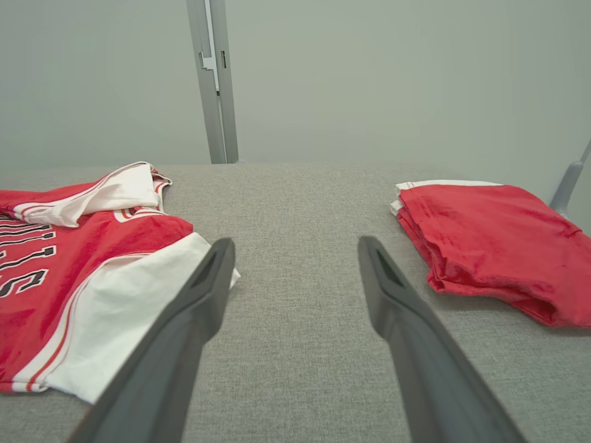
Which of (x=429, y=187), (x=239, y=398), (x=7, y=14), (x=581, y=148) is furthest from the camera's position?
(x=581, y=148)

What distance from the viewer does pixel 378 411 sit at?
185 millimetres

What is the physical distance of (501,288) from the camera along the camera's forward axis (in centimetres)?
23.7

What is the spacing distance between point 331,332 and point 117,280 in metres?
0.155

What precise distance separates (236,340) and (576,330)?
0.845ft

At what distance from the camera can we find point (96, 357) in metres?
0.194

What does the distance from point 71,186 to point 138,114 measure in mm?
436

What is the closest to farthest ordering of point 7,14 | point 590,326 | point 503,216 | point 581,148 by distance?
1. point 590,326
2. point 503,216
3. point 7,14
4. point 581,148

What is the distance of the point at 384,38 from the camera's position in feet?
2.265

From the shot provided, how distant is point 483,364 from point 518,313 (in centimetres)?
6.4

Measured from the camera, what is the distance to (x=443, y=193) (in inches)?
12.61

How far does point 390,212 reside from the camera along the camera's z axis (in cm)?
36.1

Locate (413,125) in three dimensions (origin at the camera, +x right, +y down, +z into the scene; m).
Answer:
(0.300, -0.246, 0.802)

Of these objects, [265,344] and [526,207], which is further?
[526,207]

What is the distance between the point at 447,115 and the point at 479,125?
0.096 metres

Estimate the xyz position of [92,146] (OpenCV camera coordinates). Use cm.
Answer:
(-51.9, -19.1, 76.1)

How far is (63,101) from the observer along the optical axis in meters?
0.698

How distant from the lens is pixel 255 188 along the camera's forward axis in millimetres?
401

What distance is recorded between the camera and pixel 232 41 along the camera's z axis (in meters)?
0.673

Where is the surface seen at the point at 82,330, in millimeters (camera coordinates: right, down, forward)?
(-142, 72, 198)

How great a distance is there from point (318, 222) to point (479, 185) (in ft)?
0.595

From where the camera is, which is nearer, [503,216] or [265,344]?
[265,344]

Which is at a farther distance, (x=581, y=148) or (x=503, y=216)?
(x=581, y=148)
